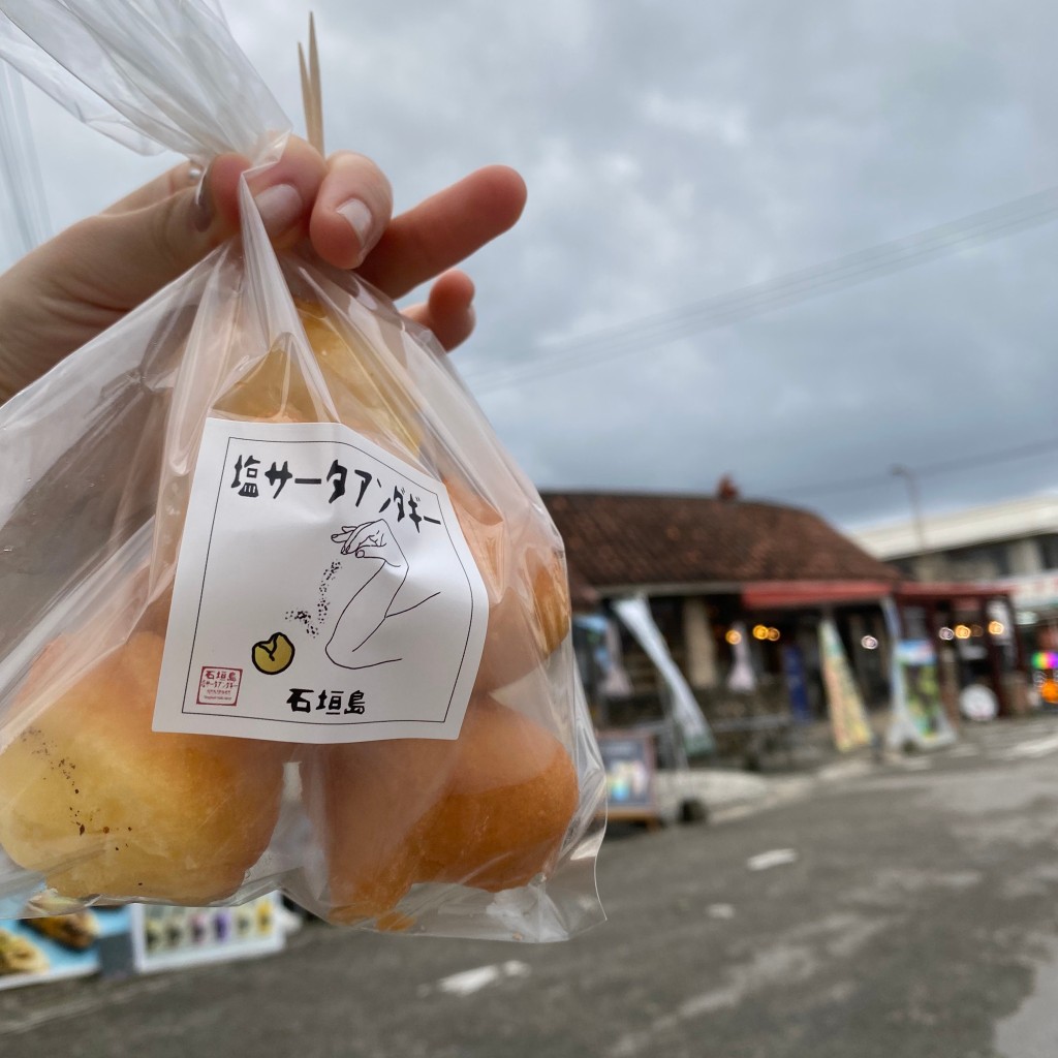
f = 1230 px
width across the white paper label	7.6 cm
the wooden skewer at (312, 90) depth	29.2 cm
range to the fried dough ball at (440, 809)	27.0 cm
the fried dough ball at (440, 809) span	5.7 cm
